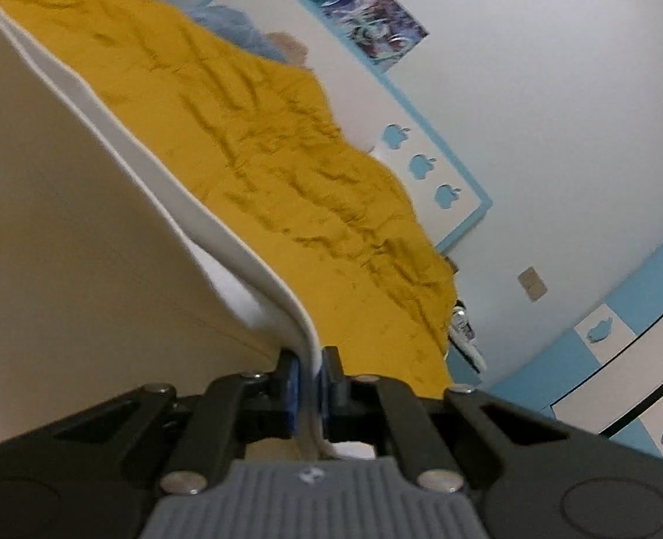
Question: Distance of the surface at x=146, y=97 from camera < 0.3 m?
Answer: No.

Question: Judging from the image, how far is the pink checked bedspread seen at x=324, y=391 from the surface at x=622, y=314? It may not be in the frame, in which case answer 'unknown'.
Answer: unknown

Question: Locate any bedspread and estimate the distance from the camera (meters). It may not be in the frame, in which case answer 'unknown'.
Answer: x=272, y=135, 1.27 m

